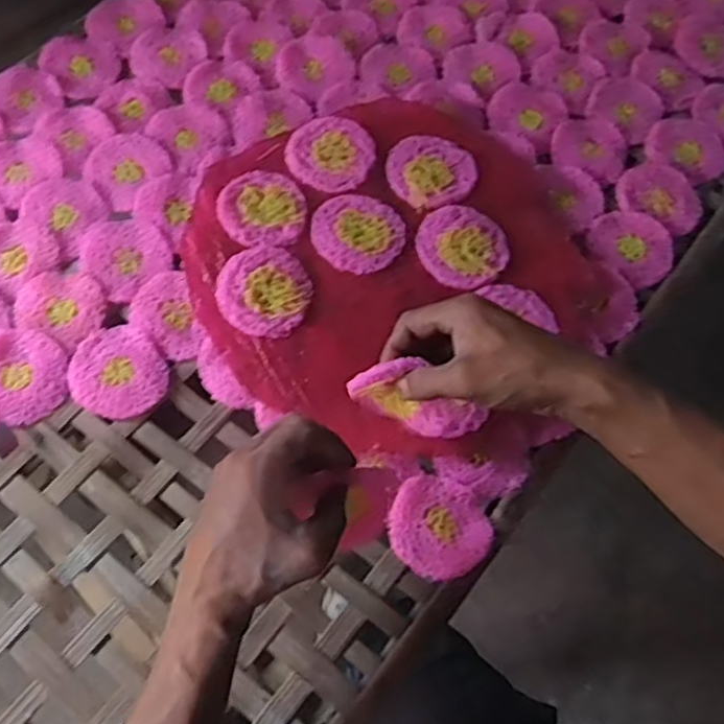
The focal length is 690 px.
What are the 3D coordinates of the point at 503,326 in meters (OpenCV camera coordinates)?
(0.083, -0.021, 0.467)

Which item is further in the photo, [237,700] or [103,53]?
[103,53]

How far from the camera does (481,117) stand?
2.380 feet

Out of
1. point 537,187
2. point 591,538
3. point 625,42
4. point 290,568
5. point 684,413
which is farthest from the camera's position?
point 591,538

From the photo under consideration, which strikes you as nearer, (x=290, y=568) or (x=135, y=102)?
(x=290, y=568)

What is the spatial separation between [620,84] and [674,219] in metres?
0.156

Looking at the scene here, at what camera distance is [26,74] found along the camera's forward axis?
635 mm

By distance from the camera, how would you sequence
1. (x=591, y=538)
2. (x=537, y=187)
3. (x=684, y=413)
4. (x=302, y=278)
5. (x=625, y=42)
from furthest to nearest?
1. (x=591, y=538)
2. (x=625, y=42)
3. (x=537, y=187)
4. (x=302, y=278)
5. (x=684, y=413)

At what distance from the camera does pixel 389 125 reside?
27.01 inches

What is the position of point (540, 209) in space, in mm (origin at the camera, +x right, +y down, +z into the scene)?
(154, -138, 687)

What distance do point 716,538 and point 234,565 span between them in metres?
0.285

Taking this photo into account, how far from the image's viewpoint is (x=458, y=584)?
0.532 metres

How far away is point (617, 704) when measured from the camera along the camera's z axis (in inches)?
55.08

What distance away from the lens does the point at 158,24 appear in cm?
68.5

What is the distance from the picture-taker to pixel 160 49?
0.670 metres

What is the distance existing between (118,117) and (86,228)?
4.72 inches

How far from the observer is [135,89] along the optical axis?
2.104ft

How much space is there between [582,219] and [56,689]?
59.5 centimetres

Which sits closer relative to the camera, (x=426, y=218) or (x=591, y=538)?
(x=426, y=218)

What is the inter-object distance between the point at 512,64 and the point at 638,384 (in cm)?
43.6

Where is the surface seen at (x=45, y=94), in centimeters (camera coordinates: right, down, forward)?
(-30.6, -25.7, 62.6)

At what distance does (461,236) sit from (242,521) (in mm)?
357

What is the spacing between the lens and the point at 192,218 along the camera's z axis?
0.590 metres
